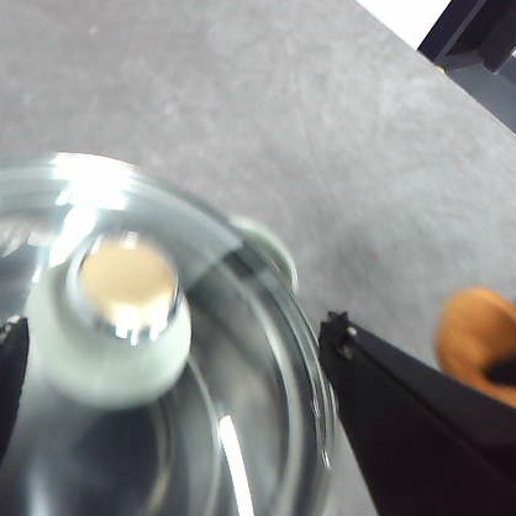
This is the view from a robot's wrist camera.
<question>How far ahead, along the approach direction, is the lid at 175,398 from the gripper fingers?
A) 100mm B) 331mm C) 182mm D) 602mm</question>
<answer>C</answer>
